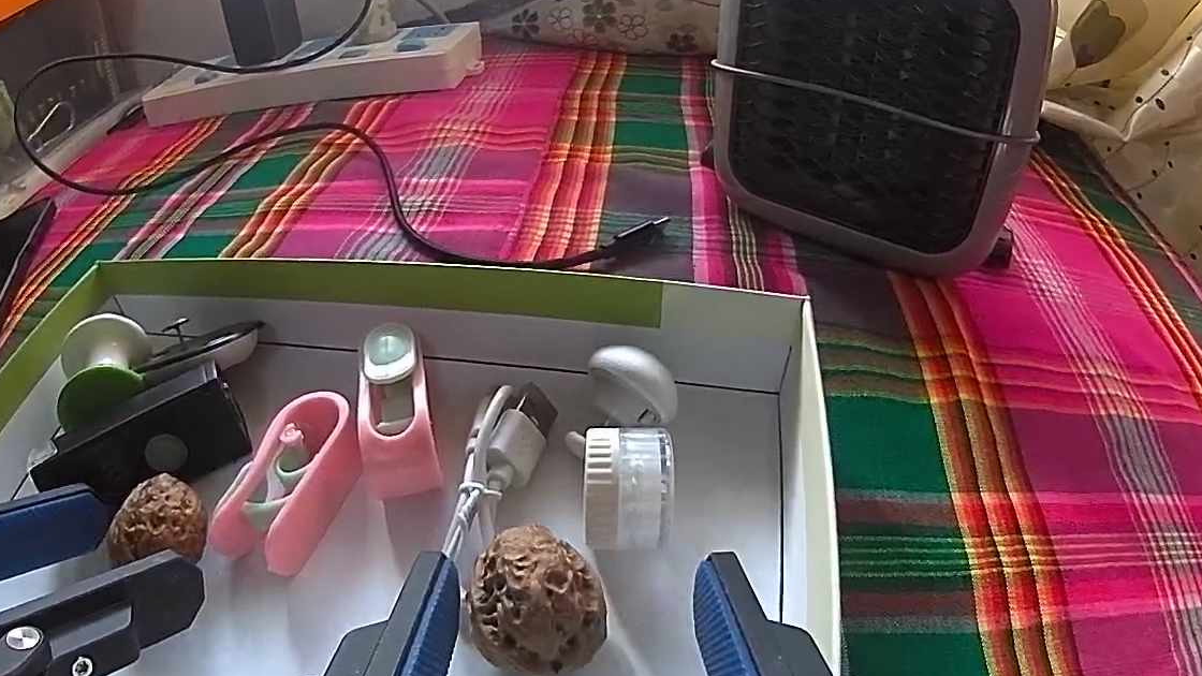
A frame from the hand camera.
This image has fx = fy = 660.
> Claim one: the white round gadget at x=626, y=466 sits left of the grey heater at x=882, y=35. Claim two: the white round gadget at x=626, y=466 sits right of the grey heater at x=882, y=35. Which claim is true, the second claim or the first claim?
The first claim.
> If the white round gadget at x=626, y=466 and the grey heater at x=882, y=35 were accidentally swapped, on which side of the grey heater at x=882, y=35 would the white round gadget at x=626, y=466 then be, left or right?
Right.
> If the right half of the photo were blacked out, could you still see the part of the cloth at x=1085, y=525?
No.
